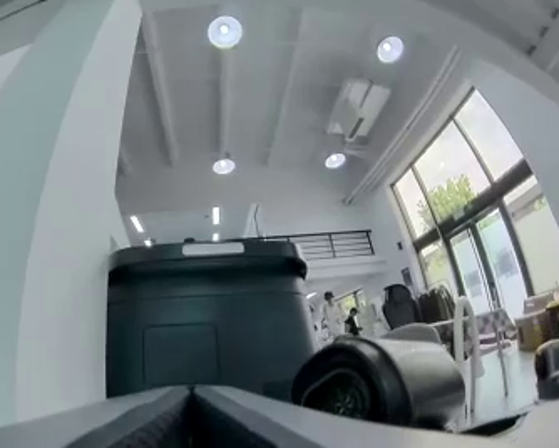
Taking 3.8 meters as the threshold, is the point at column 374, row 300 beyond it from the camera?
Yes

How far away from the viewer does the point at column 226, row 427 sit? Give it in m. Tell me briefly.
Estimated at 0.07 meters.

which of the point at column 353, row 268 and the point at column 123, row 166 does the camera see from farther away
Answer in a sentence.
The point at column 353, row 268 is further away.

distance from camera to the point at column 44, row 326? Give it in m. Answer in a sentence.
I'd say 0.17 meters.

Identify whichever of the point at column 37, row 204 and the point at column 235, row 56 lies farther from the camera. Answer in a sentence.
That would be the point at column 235, row 56.

